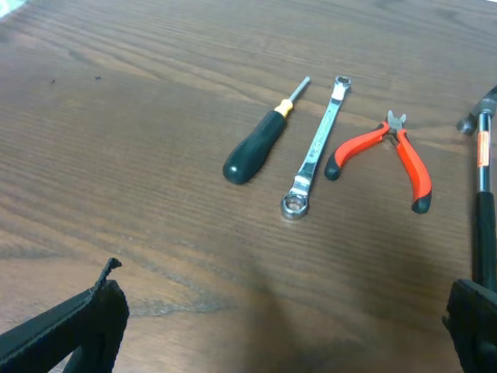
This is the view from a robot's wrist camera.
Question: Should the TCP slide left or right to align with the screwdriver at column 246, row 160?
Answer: Left.

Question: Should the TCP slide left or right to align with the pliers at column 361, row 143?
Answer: Right.

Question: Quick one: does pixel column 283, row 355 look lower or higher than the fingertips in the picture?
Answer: Pixel column 283, row 355 is lower in the picture.

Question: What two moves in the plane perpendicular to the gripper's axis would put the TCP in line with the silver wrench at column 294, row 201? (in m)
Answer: The gripper should go 0.007 meters right and 0.042 meters down.

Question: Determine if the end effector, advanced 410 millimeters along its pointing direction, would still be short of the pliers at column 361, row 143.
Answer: No.

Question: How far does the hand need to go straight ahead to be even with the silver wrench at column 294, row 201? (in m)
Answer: The silver wrench at column 294, row 201: 0.147 meters.

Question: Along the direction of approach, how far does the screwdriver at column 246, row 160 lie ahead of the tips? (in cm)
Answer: About 16.2 centimeters.

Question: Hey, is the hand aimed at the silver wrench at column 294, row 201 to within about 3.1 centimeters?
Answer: No.

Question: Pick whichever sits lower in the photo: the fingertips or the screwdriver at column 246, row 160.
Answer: The fingertips are lower in the photo.

